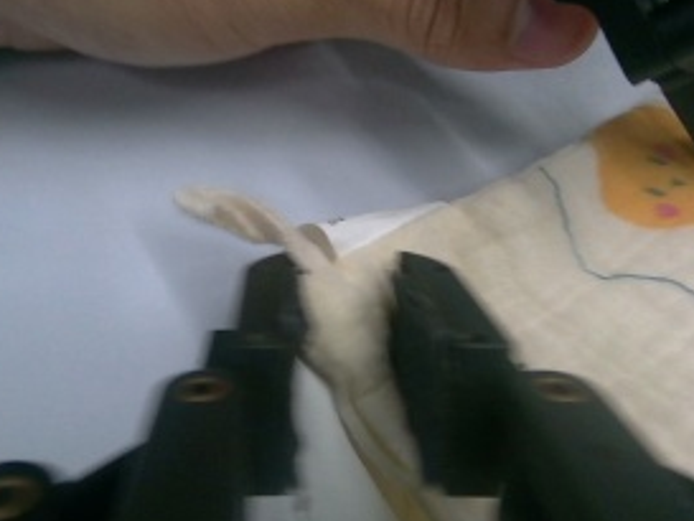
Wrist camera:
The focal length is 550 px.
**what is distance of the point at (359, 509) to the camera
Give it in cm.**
About 8.2 centimeters.

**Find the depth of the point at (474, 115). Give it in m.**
About 0.148 meters.

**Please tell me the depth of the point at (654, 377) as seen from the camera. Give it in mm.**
About 88 millimeters.

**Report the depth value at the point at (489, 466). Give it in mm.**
About 73 millimeters.

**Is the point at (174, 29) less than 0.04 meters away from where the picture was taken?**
No.

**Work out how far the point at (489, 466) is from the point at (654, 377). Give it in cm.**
About 3.4 centimeters.

